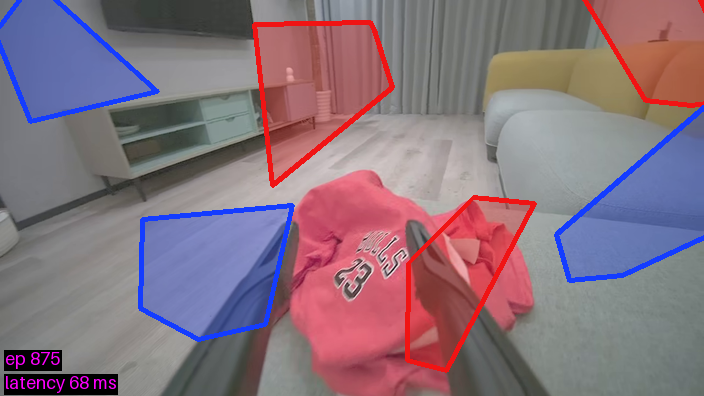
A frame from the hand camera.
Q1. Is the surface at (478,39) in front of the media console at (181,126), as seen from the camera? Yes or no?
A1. No.

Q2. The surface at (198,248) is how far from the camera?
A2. The depth of the surface at (198,248) is 1.04 metres.

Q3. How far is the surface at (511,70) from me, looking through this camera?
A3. In camera coordinates, the surface at (511,70) has a depth of 2.44 metres.

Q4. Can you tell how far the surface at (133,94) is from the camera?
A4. In camera coordinates, the surface at (133,94) has a depth of 1.63 metres.

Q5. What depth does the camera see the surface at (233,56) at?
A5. The surface at (233,56) is at a depth of 2.29 metres.

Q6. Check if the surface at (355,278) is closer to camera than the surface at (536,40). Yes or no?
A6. Yes.

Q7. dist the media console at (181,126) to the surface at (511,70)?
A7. The segment joining the media console at (181,126) and the surface at (511,70) has a length of 2.78 metres.

